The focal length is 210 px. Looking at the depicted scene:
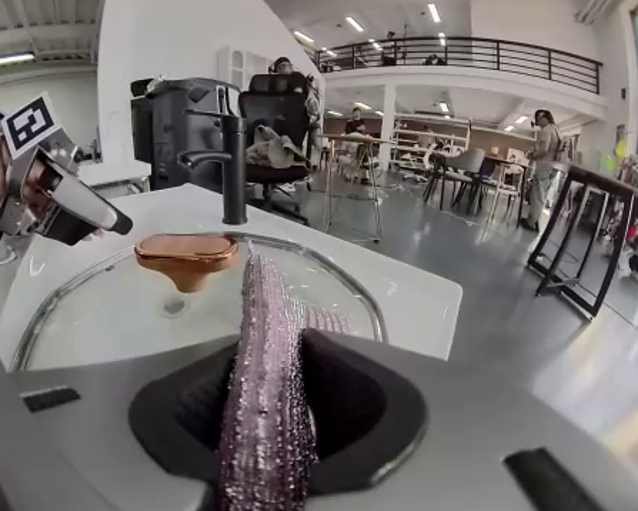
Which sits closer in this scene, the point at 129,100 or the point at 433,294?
the point at 433,294

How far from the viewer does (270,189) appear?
4.566 ft

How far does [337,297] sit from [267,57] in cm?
377.2

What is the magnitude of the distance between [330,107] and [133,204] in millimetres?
5314

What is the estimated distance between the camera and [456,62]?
3330 millimetres

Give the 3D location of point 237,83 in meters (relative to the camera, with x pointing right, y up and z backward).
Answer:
(-1.012, 2.233, -2.116)

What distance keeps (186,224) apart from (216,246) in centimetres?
25.4

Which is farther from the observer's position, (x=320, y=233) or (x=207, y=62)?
(x=207, y=62)

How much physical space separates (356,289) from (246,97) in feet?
5.670

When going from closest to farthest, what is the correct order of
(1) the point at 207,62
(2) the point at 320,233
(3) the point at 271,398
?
(3) the point at 271,398 → (2) the point at 320,233 → (1) the point at 207,62

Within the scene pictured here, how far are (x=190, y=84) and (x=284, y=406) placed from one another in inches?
64.26

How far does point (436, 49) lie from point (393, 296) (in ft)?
20.637

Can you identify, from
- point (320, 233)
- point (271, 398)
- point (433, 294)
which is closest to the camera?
point (271, 398)

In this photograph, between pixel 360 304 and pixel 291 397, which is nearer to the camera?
pixel 291 397

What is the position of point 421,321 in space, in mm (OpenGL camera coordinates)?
(93, -61, -190)

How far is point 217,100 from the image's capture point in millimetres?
1136

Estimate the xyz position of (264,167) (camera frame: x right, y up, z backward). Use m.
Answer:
(-0.337, 0.553, -1.247)

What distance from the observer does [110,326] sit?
13.2cm

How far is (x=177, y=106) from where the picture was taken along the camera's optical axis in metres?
0.987

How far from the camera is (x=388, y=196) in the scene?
2.767 meters

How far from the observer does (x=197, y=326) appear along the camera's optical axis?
16.1cm

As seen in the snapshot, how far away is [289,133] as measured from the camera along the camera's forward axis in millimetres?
1411

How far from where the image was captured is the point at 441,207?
239.8 cm
